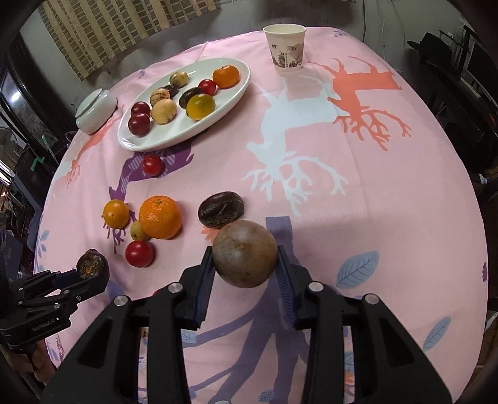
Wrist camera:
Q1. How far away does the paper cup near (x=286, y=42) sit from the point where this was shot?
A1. 21.9 centimeters

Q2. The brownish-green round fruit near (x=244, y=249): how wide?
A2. 3.8 centimeters

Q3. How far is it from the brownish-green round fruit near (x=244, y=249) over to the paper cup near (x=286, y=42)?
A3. 31.0 centimeters

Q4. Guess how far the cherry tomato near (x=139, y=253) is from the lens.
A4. 17.5 centimeters

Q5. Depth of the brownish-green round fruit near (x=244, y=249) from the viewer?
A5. 10.2 centimeters

